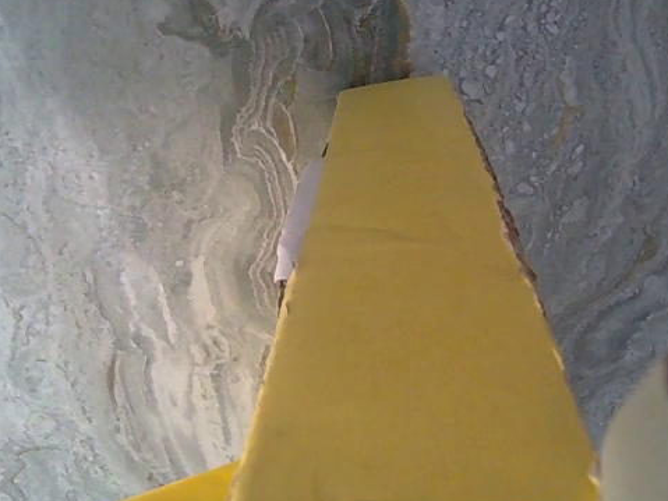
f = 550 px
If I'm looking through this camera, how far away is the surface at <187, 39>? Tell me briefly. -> The surface at <187, 39> is at a depth of 14.8 centimeters.
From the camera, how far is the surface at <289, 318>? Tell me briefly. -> The distance between the lens and the surface at <289, 318> is 7.9 centimeters.
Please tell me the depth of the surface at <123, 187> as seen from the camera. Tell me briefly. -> Looking through the camera, the surface at <123, 187> is about 16.9 centimeters away.
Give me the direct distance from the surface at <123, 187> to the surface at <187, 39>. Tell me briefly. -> Straight-line distance, the surface at <123, 187> to the surface at <187, 39>: 5.0 centimeters.
